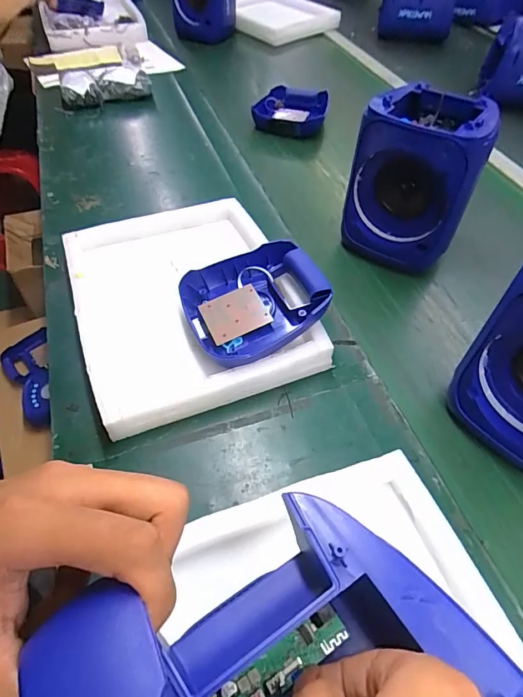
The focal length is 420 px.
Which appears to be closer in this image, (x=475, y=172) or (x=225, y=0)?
(x=475, y=172)

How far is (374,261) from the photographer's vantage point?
0.682 meters

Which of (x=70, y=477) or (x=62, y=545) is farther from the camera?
(x=70, y=477)

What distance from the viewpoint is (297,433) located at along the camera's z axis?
1.632 feet

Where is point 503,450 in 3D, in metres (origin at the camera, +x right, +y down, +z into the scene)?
(0.269, 0.113, 0.471)

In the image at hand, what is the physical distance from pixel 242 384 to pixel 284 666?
30.9 cm

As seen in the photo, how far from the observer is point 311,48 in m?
1.379

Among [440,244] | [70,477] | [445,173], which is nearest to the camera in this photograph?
[70,477]

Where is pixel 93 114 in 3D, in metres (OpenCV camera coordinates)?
(-0.391, -0.545, 0.992)

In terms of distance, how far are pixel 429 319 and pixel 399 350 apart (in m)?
0.088

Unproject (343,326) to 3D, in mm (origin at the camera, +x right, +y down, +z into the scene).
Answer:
(117, -32, 606)

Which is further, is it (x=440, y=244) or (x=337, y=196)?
(x=337, y=196)

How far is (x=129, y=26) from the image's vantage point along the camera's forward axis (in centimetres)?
126.0

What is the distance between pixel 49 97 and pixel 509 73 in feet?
3.808

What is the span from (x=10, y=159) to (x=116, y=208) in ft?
3.168

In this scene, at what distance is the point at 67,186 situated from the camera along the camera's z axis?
2.604 ft

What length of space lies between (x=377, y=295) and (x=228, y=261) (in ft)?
0.791

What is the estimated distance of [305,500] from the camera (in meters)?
0.226

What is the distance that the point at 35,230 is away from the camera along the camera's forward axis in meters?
1.445

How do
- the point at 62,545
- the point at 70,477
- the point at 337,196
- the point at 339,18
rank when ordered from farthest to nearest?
the point at 339,18 > the point at 337,196 > the point at 70,477 > the point at 62,545

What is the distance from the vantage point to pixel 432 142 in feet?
1.816

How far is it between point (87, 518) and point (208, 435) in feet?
1.077

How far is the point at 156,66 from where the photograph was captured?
1194 mm
